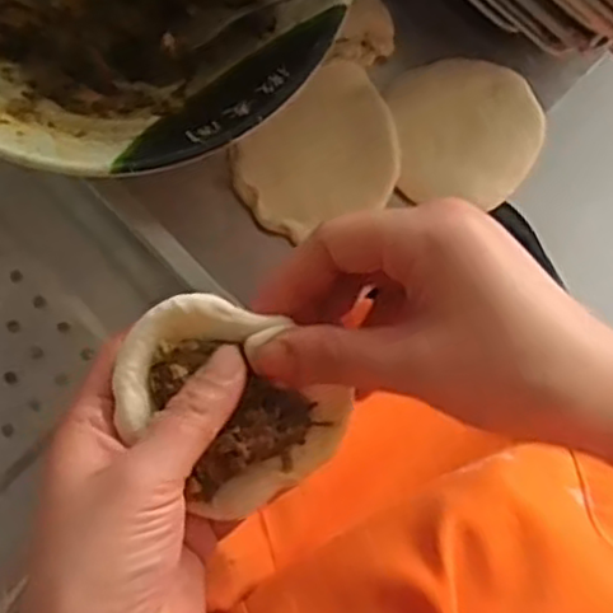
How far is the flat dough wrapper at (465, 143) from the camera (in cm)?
42.8
